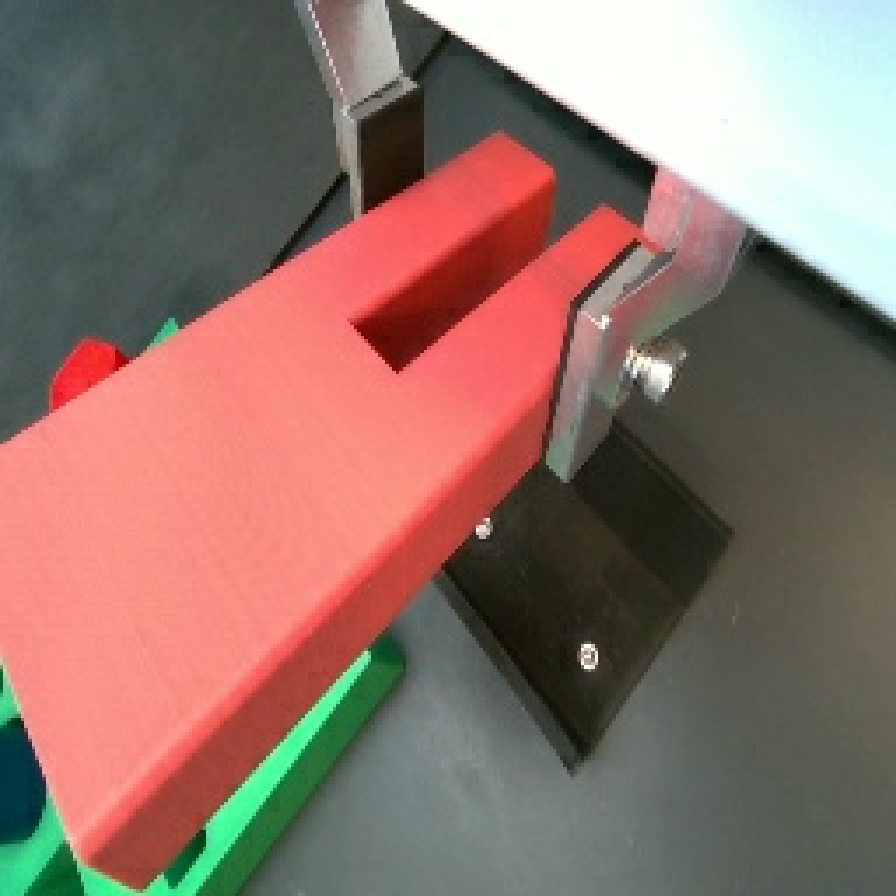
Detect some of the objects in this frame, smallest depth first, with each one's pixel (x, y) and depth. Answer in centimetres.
green plastic board: [239, 834]; 26.6 cm
black mounting plate: [575, 589]; 28.8 cm
small red block: [92, 362]; 30.4 cm

